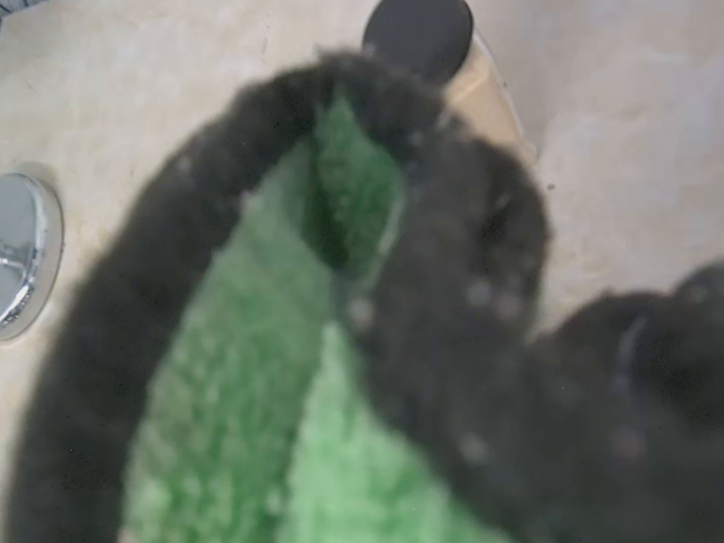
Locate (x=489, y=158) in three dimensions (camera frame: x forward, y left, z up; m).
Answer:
(0.073, -0.014, 0.011)

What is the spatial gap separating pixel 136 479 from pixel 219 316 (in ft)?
0.052

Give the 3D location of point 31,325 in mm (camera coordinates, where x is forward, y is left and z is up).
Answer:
(493, 289, -44)

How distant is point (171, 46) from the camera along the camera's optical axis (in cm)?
49.4

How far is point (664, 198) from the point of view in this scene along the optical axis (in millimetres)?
289

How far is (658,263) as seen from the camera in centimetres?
28.2

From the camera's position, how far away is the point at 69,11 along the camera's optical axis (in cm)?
58.5

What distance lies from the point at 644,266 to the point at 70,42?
1.726 ft

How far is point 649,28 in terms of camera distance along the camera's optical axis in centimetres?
31.7

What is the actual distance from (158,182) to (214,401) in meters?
0.022

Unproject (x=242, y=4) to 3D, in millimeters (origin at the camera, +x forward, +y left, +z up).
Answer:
(464, 90, 176)

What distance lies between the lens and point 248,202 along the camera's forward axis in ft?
0.202

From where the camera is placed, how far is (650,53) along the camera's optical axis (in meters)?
0.313

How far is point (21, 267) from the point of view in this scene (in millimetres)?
490

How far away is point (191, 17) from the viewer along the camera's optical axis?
0.490 meters

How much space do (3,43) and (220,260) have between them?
72.0cm
